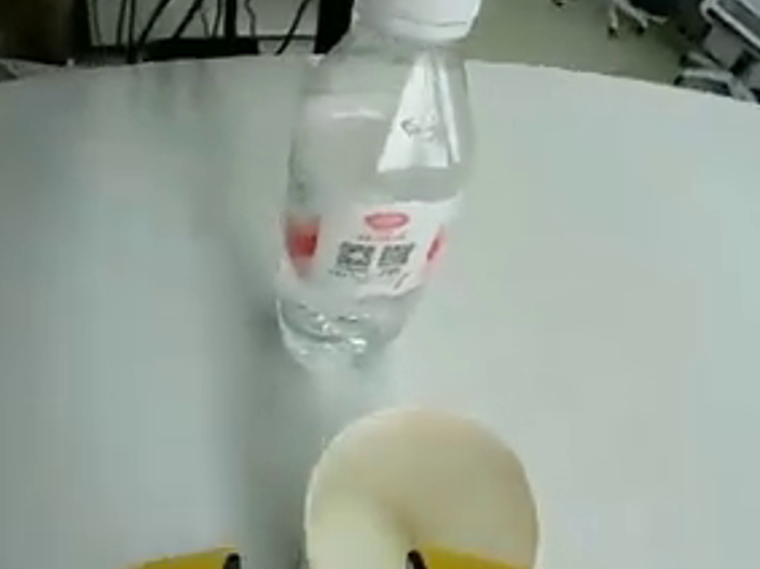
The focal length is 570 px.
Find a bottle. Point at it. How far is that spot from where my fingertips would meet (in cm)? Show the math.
Where the fingertips would meet: at (355, 532), depth ~ 12.8 cm
Bottle: at (380, 157), depth ~ 15.3 cm
Forward = object depth - fingertip depth = 15.3 - 12.8 = 2.5 cm
Right of the fingertips ~ 0.9 cm
Down from the fingertips ~ -9.6 cm
Distance = sqrt(forward**2 + right**2 + down**2) = sqrt(2.5**2 + 0.9**2 + (-9.6)**2) = 10.0 cm
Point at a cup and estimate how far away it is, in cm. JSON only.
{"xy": [417, 476], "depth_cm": 15.6}
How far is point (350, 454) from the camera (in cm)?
15.4
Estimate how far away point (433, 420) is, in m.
0.16
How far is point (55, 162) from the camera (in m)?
0.31
